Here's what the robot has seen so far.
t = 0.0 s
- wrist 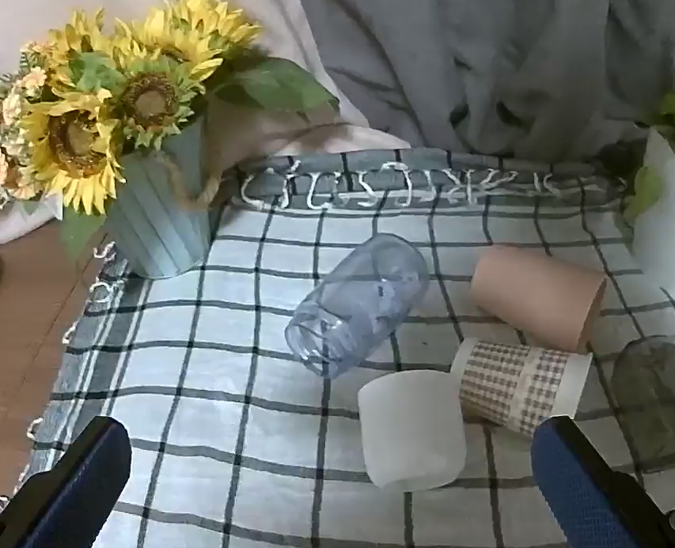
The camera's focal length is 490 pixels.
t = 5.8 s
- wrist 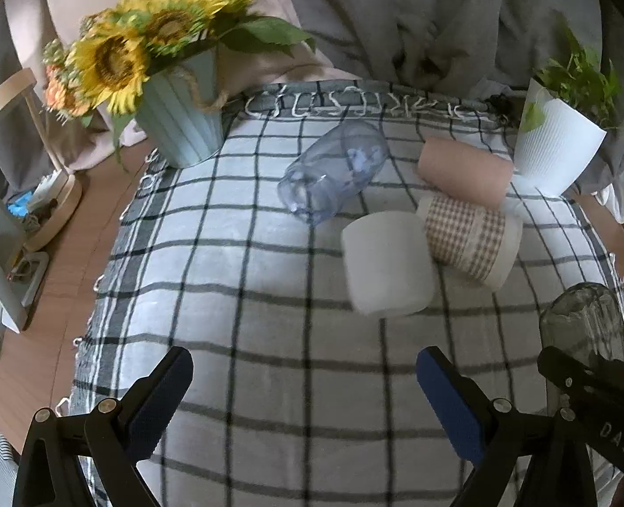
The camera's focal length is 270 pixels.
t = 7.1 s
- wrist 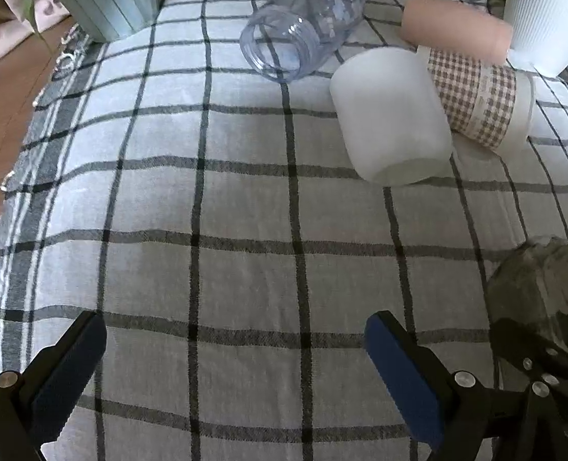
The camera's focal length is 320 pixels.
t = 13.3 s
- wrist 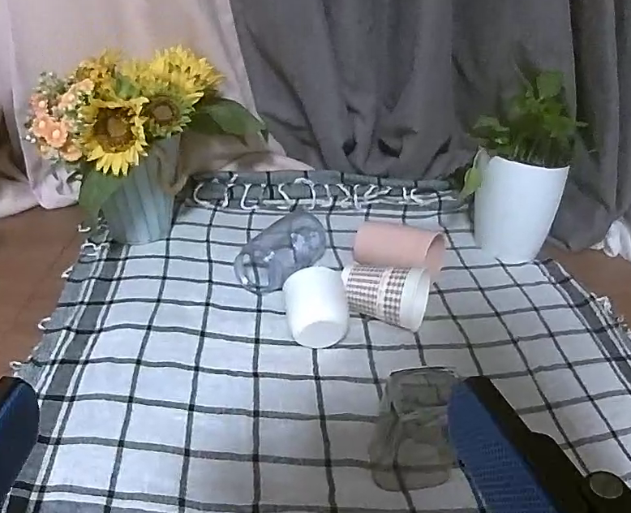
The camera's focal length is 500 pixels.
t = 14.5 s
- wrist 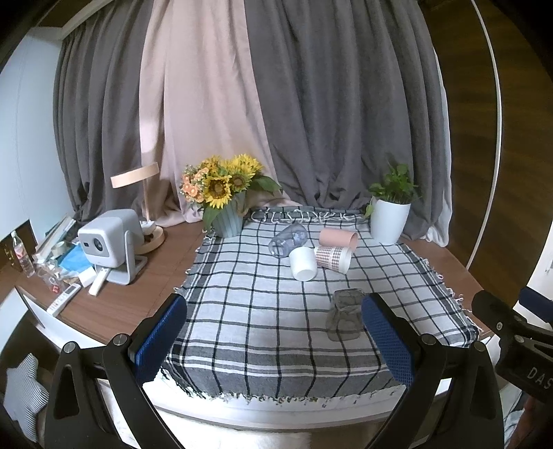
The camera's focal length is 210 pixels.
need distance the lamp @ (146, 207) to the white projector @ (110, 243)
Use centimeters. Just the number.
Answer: 36.4
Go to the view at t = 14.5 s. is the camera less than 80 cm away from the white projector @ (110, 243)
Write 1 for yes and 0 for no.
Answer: 1
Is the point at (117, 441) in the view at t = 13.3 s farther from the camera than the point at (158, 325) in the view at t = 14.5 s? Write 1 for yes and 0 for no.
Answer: 1
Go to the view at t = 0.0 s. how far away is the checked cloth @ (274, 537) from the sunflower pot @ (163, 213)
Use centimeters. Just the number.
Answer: 29.4
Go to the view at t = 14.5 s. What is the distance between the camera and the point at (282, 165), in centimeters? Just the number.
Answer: 78.5
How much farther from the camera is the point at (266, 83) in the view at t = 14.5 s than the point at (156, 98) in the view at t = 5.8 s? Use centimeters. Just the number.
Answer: 36.5
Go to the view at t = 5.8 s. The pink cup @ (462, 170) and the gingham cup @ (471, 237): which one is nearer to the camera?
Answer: gingham cup
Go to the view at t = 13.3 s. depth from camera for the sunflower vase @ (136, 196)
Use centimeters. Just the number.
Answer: 64.0
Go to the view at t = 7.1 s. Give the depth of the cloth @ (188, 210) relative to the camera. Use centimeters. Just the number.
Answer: 18.6
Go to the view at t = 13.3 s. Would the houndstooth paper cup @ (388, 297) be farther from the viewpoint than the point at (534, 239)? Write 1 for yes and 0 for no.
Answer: 0
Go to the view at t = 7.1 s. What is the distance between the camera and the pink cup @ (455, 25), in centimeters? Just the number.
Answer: 20.5
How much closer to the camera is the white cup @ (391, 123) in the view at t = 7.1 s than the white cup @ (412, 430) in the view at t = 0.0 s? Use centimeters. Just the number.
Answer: 12.5
